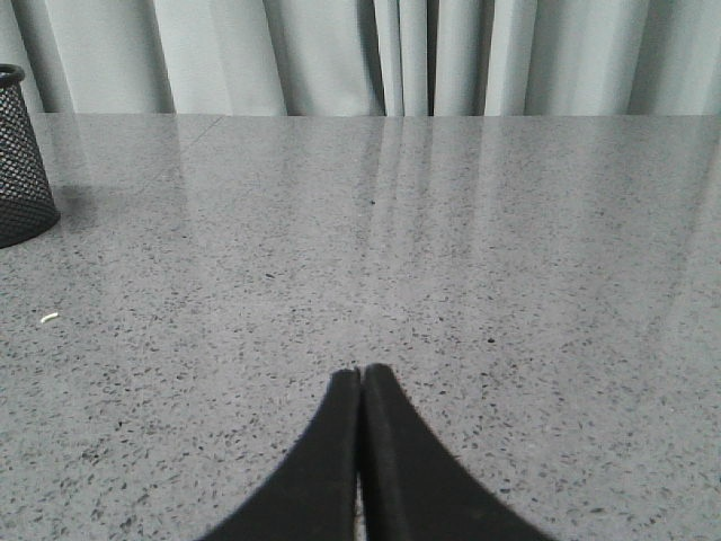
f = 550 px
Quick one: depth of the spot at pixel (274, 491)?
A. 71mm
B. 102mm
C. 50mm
A.
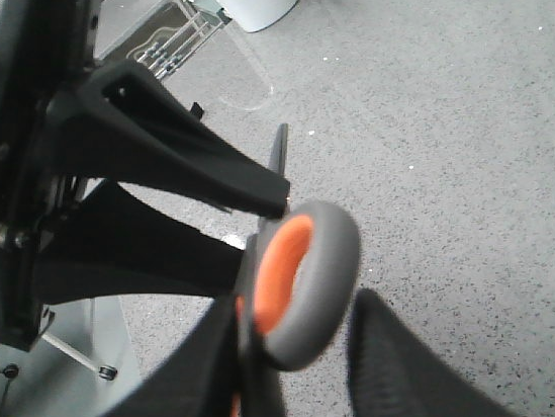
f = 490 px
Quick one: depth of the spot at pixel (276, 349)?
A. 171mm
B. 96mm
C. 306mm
B.
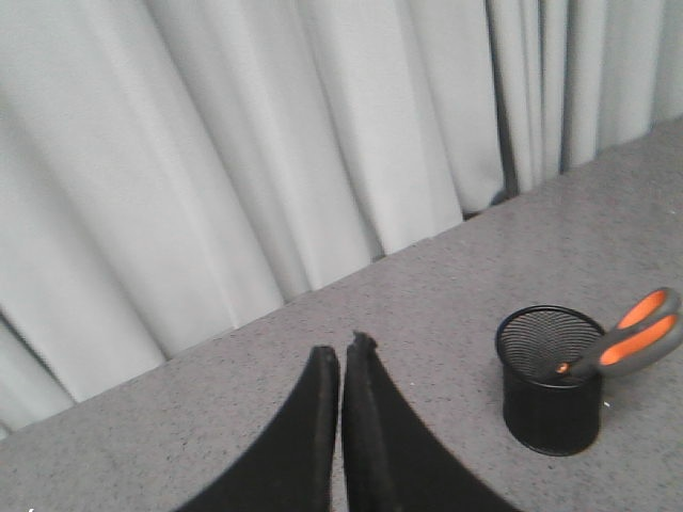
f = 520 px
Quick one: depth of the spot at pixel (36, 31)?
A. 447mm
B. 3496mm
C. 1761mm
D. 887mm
A.
